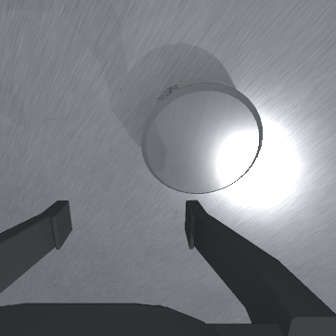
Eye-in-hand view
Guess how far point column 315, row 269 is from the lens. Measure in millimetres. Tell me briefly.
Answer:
The camera sees point column 315, row 269 at a depth of 268 mm.
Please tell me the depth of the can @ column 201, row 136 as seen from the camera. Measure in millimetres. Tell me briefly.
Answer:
The camera is separated from the can @ column 201, row 136 by 144 mm.
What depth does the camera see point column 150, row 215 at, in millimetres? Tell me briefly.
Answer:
The depth of point column 150, row 215 is 226 mm.
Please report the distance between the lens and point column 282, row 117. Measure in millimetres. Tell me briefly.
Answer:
Point column 282, row 117 is at a depth of 174 mm.
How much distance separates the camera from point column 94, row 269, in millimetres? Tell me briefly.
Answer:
In camera coordinates, point column 94, row 269 has a depth of 273 mm.
